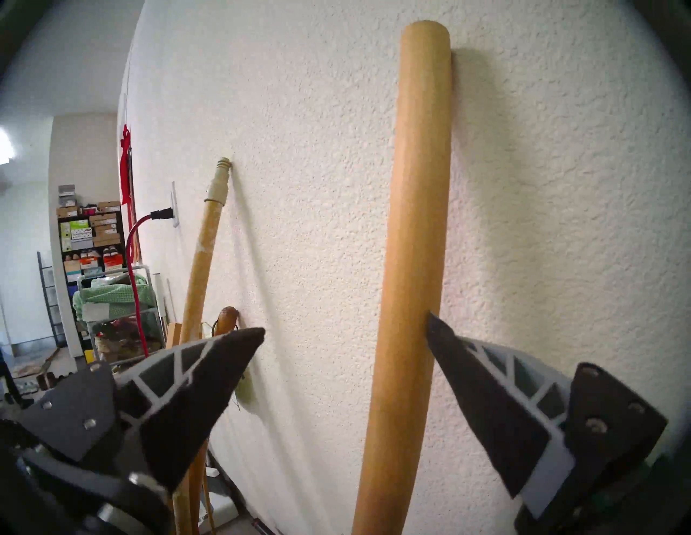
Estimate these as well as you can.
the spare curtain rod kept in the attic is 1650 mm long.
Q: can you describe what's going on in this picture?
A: a gripper with two dark, pointed fingers is open around a smooth wooden pole leaning against a textured white wall. another pole with a threaded tip leans further left, near a red cord plugged into the wall. in the background there are shelves packed with boxes and other stuff, so it looks like a garage or storage area.
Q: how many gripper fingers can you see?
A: there are two gripper fingers.
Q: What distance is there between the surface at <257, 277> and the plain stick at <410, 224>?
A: They're about 0.291 m apart.
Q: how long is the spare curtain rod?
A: the spare curtain rod is 1650 mm long.
